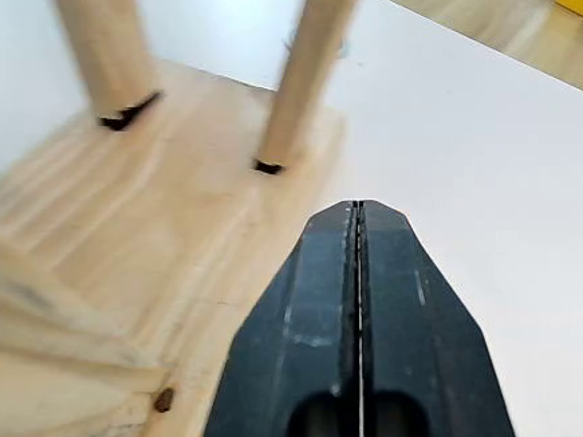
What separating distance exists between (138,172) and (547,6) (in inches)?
23.02

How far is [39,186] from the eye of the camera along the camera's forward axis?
24.3cm

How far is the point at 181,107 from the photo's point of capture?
0.290 metres

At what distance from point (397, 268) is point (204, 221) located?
18.0cm

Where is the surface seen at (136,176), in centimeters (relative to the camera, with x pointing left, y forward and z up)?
(8.9, 25.2, 2.5)

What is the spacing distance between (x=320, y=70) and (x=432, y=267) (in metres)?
0.143

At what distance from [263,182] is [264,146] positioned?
28 mm

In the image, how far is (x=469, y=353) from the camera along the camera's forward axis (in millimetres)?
57

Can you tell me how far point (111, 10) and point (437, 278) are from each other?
22.1 centimetres

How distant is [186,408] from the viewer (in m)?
0.178

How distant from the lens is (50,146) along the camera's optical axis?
0.262 m

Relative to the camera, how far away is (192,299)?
206 mm

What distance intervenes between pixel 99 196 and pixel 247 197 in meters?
0.078

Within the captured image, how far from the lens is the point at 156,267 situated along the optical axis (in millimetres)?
216

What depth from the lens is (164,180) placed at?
252 millimetres

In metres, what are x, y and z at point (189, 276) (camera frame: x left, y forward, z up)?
(0.049, 0.213, -0.029)

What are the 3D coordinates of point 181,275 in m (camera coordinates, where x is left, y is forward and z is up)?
(0.053, 0.214, -0.028)

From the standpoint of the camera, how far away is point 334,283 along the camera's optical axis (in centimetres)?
6.7
